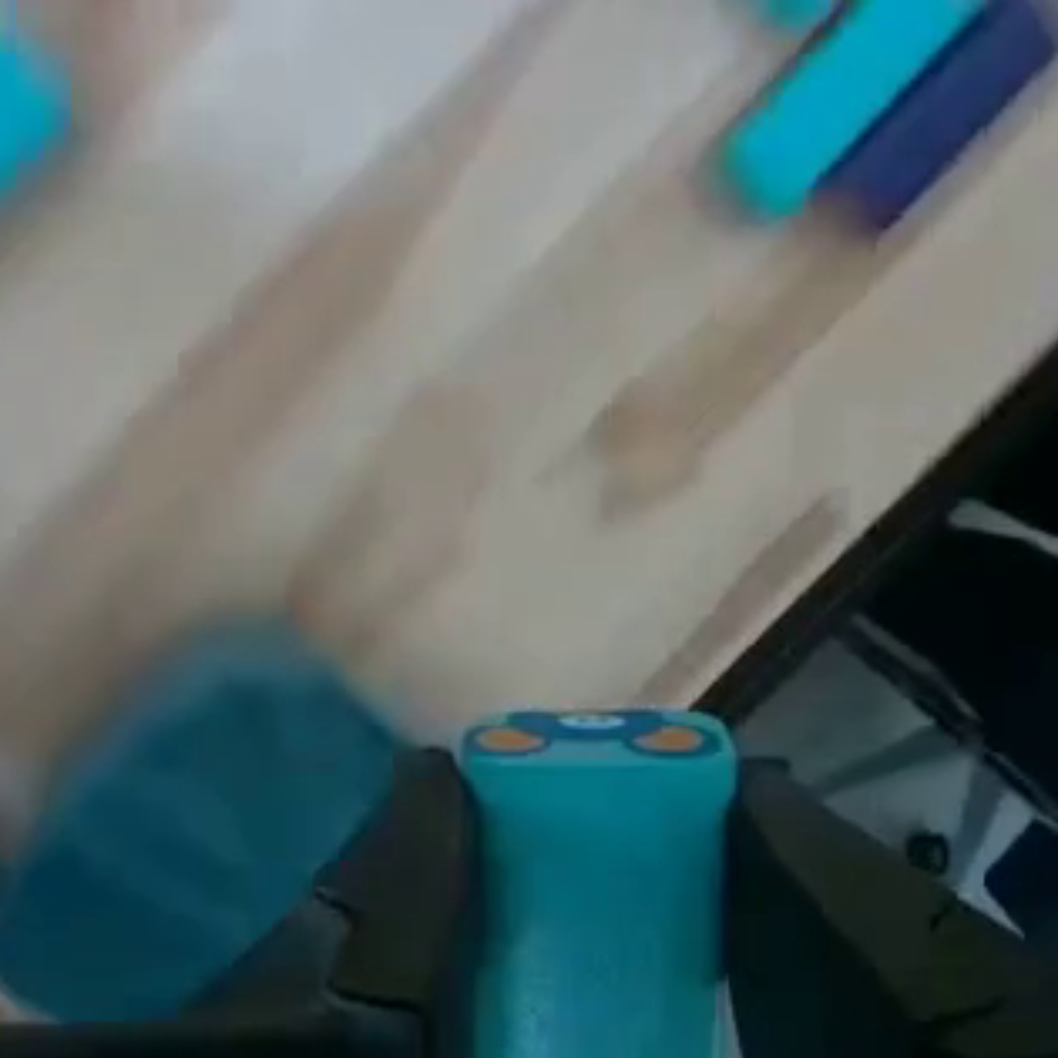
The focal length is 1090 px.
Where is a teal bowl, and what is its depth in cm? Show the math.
Location: (183, 838)
Opposite edges: (18, 997), (336, 679)
Size in the image = √((336 - 18)² + (997 - 679)²) = 450 px
True size ≈ 10.4 cm
Depth = focal length × true size / size in the image = 1090 × 10.4 / 450 = 25.2 cm
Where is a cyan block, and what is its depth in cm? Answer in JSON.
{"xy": [589, 925], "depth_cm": 9.3}
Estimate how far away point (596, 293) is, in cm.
29.1
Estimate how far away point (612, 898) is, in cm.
9.3
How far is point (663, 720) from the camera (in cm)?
10.1
